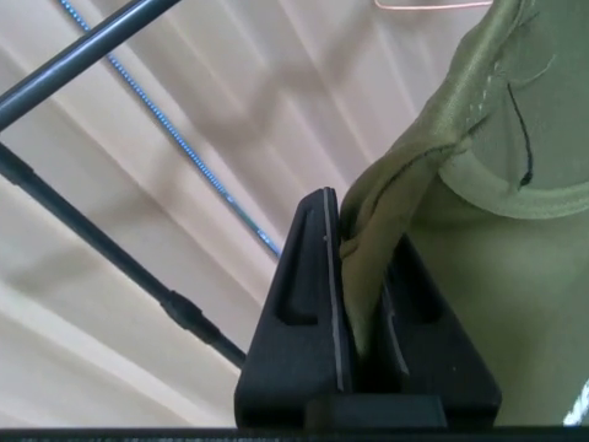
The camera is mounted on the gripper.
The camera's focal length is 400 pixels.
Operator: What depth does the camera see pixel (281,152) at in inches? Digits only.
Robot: 31
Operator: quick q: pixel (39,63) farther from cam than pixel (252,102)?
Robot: no
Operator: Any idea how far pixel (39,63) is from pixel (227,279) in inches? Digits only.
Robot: 20
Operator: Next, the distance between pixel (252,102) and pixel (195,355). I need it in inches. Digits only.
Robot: 24
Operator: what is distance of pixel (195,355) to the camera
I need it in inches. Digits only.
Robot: 38
